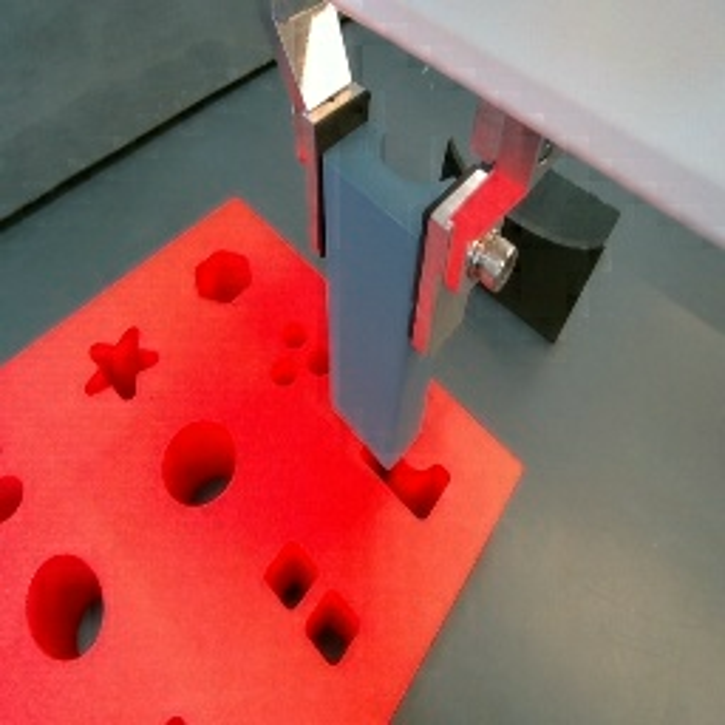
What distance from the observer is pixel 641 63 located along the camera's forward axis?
0.201ft

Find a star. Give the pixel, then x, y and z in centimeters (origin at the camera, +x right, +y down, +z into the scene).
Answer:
(117, 361), at (-13.3, -0.2, 24.7)

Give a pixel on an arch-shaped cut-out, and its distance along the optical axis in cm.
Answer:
[412,485], 23.1 cm

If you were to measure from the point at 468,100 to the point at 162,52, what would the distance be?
1.031ft

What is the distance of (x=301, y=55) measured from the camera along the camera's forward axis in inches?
4.47

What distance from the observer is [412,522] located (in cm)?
20.9

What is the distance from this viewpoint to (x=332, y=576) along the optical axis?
0.195 metres

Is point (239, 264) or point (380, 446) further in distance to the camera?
point (239, 264)

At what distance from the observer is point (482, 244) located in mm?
104

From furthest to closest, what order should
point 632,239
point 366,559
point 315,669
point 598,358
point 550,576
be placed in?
point 632,239 > point 598,358 > point 550,576 > point 366,559 > point 315,669

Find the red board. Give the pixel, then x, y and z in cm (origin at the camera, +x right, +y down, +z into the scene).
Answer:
(171, 372), at (-9.7, 0.3, 23.6)

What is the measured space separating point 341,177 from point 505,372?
231 millimetres

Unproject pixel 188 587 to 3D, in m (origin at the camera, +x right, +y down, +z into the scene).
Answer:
(-0.070, 0.071, 0.188)

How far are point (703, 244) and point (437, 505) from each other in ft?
1.201

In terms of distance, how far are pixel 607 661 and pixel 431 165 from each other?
33.0cm

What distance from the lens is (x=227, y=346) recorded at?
246mm

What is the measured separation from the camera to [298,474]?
0.215m

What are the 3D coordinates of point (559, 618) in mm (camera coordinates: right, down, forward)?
(113, 105, 243)

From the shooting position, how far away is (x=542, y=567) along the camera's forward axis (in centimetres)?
25.5

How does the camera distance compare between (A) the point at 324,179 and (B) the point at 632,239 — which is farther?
(B) the point at 632,239
